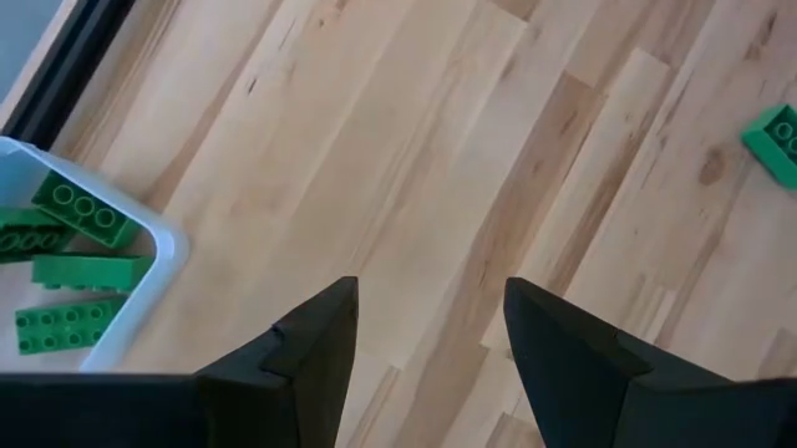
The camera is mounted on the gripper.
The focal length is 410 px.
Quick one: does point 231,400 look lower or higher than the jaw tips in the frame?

lower

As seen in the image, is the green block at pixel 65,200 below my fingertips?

no

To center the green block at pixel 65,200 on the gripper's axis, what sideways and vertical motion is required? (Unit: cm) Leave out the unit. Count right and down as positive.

(-24.9, 2.3)

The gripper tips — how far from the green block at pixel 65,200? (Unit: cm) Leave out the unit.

30.5

